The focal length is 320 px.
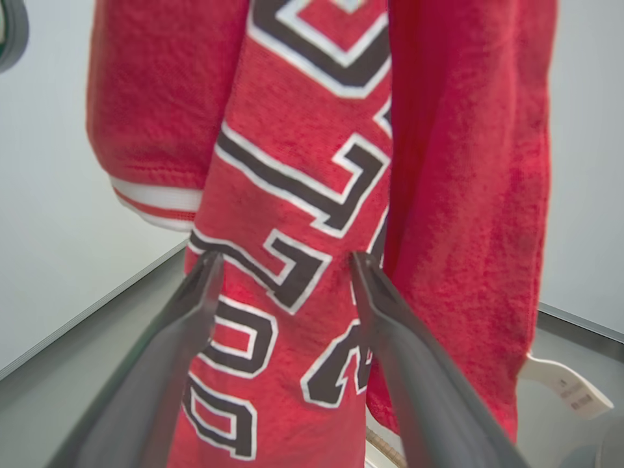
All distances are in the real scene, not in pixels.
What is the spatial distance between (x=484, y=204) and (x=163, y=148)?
0.347ft

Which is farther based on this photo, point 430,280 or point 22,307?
point 22,307

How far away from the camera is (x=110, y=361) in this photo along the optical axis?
0.541 m

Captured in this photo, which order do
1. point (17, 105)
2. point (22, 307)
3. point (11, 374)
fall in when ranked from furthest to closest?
point (11, 374) → point (22, 307) → point (17, 105)

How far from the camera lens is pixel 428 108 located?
105mm

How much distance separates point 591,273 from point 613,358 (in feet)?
0.646

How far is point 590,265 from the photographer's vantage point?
1.753 ft

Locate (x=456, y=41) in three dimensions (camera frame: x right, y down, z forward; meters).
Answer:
(0.040, -0.054, 0.092)

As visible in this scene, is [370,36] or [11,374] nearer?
[370,36]

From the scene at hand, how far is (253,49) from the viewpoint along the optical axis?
8.4 centimetres

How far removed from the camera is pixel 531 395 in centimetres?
55.9

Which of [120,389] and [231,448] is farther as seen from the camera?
[231,448]

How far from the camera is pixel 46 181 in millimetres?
413

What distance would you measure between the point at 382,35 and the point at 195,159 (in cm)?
6.6

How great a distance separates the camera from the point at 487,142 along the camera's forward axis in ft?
0.337

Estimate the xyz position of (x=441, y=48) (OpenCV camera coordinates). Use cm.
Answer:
(3.7, -5.3, 9.5)

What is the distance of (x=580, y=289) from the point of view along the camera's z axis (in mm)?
560

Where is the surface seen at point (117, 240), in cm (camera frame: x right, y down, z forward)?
(-35.7, 1.3, 55.0)

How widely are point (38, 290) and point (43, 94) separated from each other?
0.297 m

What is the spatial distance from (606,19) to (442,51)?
459mm

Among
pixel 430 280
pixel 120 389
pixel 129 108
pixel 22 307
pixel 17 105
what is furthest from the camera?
pixel 22 307

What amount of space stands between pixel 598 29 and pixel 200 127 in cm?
51.7

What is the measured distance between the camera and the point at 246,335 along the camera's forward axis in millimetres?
108
